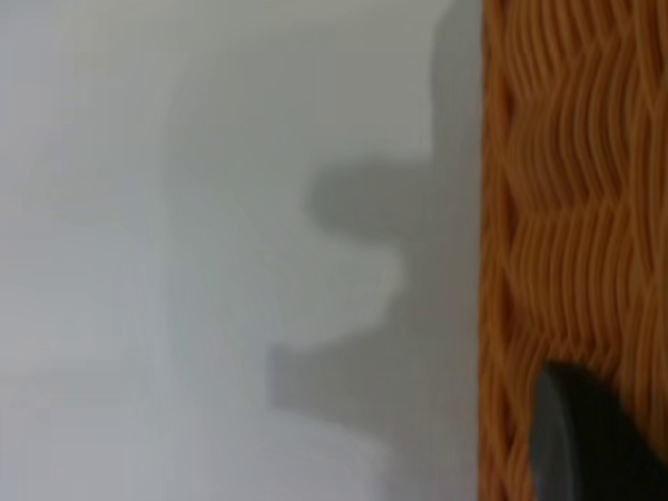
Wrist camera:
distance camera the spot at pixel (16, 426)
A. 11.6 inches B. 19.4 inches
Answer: A
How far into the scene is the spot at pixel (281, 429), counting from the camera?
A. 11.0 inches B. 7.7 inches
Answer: A
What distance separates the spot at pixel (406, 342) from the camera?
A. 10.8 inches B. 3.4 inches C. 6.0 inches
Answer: A
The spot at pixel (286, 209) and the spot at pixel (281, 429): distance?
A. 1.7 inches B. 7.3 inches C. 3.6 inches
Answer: C
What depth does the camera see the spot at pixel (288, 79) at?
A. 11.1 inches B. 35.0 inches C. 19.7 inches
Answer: A
